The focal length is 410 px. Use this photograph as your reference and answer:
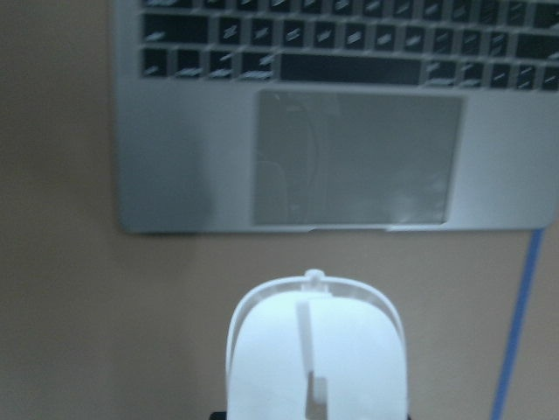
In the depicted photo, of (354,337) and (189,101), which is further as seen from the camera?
(189,101)

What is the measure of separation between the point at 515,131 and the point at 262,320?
0.216 metres

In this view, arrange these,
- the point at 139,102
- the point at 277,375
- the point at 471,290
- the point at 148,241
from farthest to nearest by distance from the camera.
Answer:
the point at 471,290, the point at 148,241, the point at 139,102, the point at 277,375

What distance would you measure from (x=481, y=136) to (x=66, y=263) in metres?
0.281

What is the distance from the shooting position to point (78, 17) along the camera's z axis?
228 mm

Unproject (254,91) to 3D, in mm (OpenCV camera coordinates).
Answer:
(-15, -72, 244)

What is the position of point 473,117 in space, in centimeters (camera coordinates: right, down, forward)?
(12.5, -6.1, 26.1)

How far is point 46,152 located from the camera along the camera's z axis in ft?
0.798

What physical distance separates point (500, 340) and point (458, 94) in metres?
0.190

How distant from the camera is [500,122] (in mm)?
263

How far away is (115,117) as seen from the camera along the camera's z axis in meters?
0.241

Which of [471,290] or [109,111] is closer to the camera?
[109,111]

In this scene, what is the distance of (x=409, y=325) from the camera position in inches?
11.73

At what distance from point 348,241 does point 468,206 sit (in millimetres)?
86

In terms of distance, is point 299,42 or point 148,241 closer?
point 299,42

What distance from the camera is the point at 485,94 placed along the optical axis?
25.8cm

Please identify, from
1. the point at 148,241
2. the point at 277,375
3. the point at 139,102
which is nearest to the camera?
the point at 277,375

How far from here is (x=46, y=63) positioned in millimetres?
232

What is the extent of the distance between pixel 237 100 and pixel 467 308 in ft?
0.733

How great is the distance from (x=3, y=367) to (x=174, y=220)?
0.513 ft

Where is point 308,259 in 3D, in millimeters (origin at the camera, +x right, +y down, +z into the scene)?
(20, 33, 276)

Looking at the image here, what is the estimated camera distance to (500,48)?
255 millimetres

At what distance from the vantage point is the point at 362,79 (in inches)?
9.82
